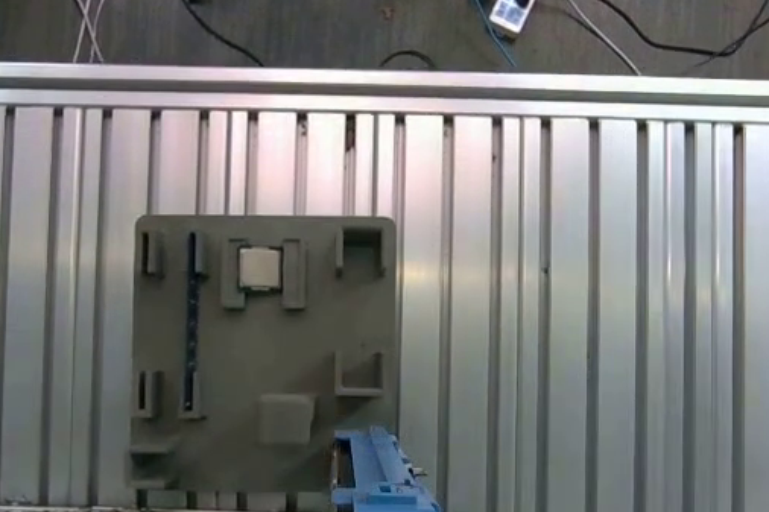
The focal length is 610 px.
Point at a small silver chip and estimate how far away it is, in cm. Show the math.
Position in the image: (260, 265)
Edges: (239, 268), (280, 268)
Apparent size = 280 - 239 = 41 px
True size ≈ 3.2 cm
Distance from the camera = focal length * true size / apparent size = 610 * 3.2 / 41 = 47.6 cm
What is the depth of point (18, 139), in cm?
49.0
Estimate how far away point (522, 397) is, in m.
0.484
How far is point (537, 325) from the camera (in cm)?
48.5
